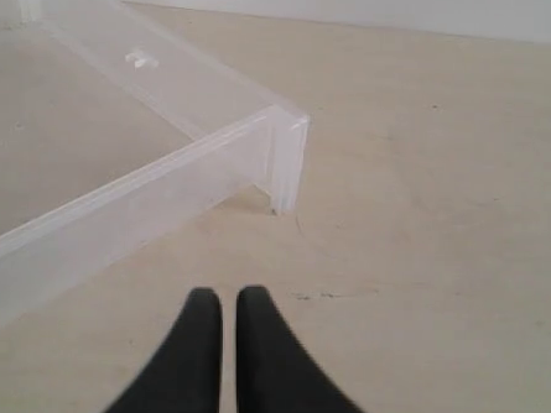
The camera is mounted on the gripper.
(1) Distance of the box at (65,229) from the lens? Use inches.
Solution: 11.6
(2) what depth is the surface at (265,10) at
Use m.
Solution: 0.643
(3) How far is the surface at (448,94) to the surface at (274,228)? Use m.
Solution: 0.252
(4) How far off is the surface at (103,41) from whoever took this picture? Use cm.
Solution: 51.5
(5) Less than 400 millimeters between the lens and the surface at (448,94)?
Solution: No.
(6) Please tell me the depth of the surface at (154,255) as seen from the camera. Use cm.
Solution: 36.0
